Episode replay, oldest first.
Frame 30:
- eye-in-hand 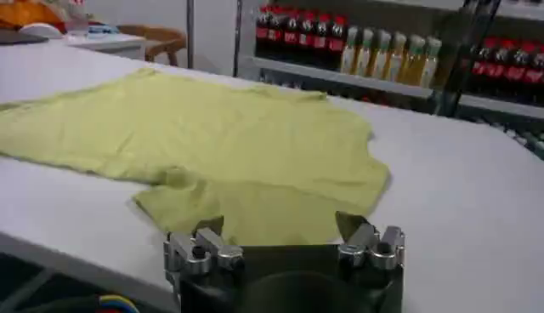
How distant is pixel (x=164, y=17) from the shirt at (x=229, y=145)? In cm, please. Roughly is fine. 208 centimetres.
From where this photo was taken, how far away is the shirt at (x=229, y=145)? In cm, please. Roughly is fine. 38 centimetres.
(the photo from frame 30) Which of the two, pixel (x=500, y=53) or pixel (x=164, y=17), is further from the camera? Pixel (x=164, y=17).
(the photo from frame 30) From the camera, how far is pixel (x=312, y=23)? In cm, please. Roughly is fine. 130 centimetres.
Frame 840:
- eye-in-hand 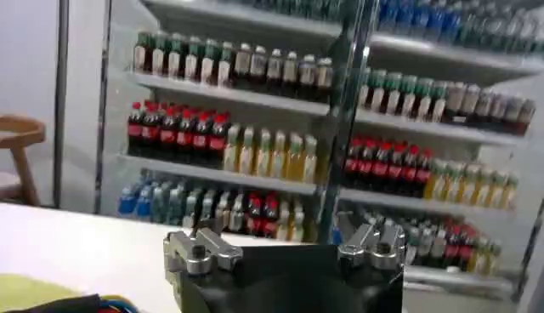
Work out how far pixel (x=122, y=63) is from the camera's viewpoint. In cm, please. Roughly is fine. 168 centimetres.
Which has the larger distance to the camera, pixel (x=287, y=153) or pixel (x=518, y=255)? Pixel (x=518, y=255).
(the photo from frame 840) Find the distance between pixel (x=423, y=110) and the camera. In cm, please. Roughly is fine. 126 centimetres.
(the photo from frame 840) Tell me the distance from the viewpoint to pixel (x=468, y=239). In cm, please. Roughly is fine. 137 centimetres.
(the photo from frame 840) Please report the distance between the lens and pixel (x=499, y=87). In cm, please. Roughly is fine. 157 centimetres.
